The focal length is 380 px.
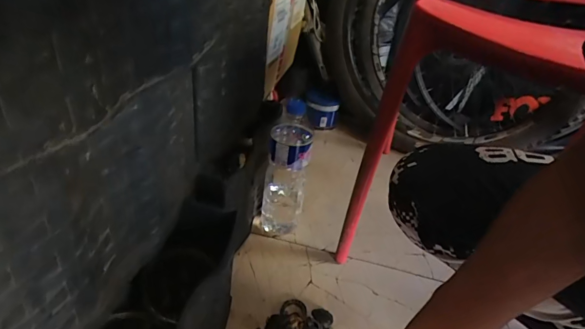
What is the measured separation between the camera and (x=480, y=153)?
470mm

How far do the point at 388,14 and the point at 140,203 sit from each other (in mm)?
973

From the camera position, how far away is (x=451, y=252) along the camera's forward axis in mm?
463

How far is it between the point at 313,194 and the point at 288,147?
0.262 metres

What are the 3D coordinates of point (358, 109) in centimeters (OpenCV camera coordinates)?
(19.8, -16.5, 115.1)

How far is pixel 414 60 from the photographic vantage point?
1.637 ft

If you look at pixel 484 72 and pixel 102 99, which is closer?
pixel 102 99

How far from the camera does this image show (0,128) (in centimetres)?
16.7

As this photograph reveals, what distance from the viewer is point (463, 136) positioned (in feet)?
3.358

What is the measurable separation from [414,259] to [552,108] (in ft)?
1.720

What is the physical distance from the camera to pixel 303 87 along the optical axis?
122.0 cm

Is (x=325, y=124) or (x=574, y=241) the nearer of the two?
(x=574, y=241)

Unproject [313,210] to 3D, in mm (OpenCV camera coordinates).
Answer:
(46, 101, 838)

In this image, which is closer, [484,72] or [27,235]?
[27,235]

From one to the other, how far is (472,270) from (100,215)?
13.72 inches

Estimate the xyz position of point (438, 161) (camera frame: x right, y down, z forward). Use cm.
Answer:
(18.6, -0.4, 48.6)

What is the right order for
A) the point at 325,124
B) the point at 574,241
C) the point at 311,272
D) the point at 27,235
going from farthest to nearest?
the point at 325,124 > the point at 311,272 > the point at 574,241 > the point at 27,235

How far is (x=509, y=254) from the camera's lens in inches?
14.04

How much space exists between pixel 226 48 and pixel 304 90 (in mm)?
745

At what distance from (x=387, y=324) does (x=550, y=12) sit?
0.932m

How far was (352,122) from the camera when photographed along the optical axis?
117.9cm

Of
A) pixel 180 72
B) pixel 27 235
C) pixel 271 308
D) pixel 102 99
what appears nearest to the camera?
pixel 102 99

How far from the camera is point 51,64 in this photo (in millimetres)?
179
